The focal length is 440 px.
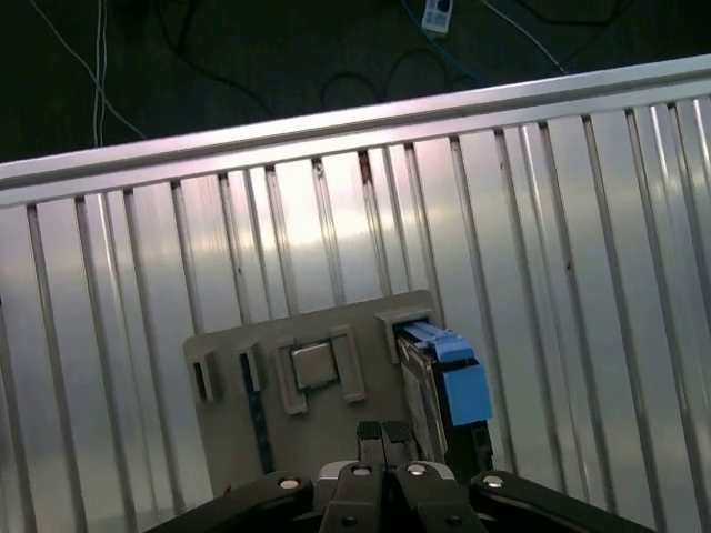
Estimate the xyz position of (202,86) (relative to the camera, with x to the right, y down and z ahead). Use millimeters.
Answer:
(-416, -514, 1212)

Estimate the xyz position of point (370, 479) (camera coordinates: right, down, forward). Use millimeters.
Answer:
(4, 52, 110)

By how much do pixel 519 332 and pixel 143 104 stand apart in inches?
47.81

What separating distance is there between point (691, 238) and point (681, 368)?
0.12 meters

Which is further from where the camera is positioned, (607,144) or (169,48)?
(169,48)

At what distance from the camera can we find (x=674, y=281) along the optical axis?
38.3 centimetres

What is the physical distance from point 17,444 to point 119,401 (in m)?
0.09

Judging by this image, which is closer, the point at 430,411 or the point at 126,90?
the point at 430,411

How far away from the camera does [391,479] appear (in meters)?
0.12

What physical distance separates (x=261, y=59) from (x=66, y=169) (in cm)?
99.2

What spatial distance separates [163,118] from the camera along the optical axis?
120.9cm

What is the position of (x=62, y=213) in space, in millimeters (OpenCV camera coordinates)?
(-242, -48, 364)

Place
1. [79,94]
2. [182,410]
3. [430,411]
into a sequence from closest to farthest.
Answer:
[430,411] → [182,410] → [79,94]

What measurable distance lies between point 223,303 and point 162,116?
1044mm

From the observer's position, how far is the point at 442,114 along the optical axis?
382mm

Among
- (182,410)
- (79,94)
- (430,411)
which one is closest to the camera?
(430,411)

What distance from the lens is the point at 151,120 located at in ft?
3.96

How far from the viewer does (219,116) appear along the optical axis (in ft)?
3.98

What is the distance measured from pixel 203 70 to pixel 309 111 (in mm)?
313

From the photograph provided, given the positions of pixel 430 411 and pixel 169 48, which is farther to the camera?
pixel 169 48

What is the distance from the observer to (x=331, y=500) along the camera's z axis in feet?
0.33

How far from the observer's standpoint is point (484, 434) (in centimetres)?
21.7

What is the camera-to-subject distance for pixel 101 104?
1206 millimetres
